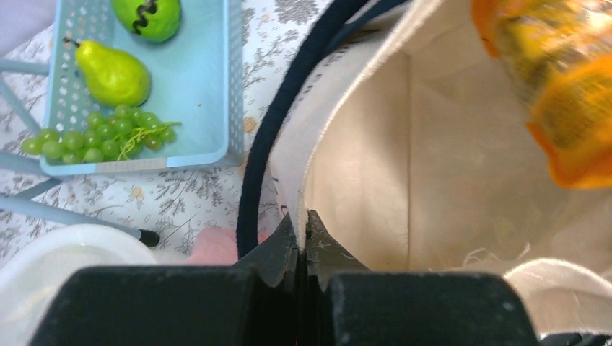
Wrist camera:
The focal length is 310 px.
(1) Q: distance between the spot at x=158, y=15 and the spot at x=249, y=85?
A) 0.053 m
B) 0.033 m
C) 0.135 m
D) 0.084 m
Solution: C
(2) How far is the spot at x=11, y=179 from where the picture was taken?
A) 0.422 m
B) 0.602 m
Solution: A
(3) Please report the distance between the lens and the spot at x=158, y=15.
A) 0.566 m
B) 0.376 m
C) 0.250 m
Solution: B
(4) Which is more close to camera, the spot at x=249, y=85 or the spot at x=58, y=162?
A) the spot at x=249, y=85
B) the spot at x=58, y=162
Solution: B
